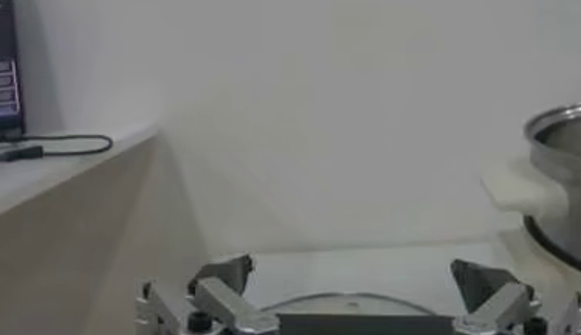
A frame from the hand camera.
which farther the spot at (211, 158) vs the spot at (578, 16) ... The spot at (211, 158).
closer to camera (the spot at (96, 283) vs the spot at (409, 17)) ... The spot at (409, 17).
the spot at (470, 221) distance to camera ... 0.695 m.
